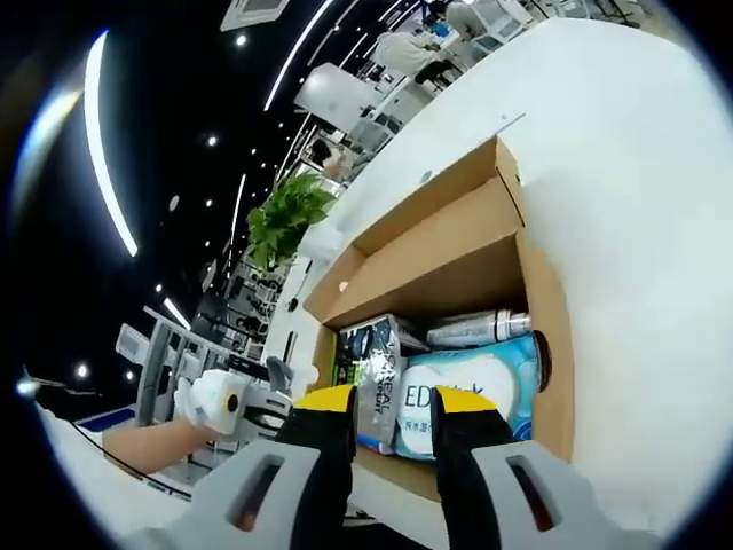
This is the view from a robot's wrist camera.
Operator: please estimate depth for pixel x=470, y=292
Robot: 18.8 cm or so.
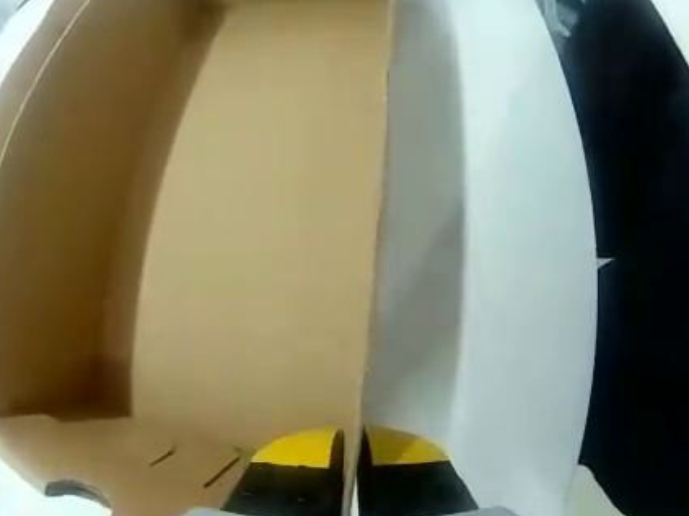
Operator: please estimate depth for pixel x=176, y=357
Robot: 15.0 cm or so.
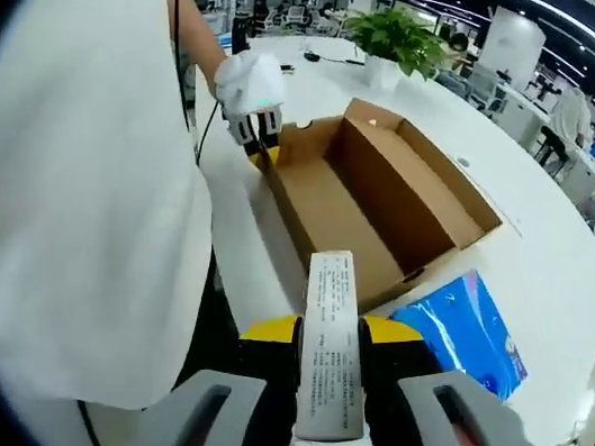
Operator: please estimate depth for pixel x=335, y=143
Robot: 41.5 cm or so.
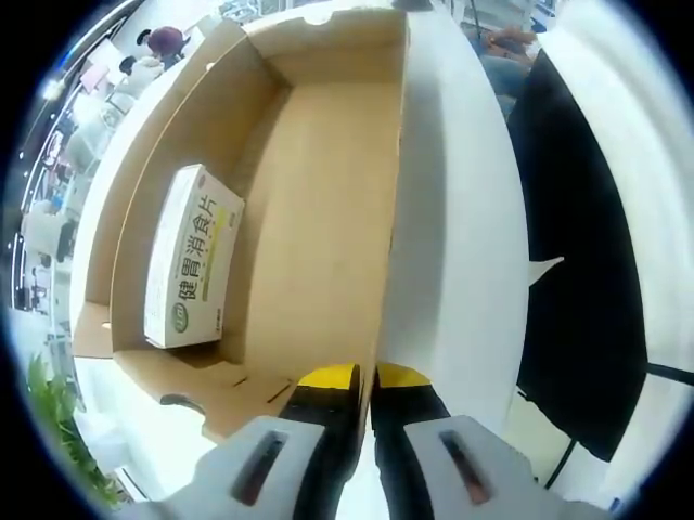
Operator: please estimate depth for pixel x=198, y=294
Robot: 12.6 cm or so.
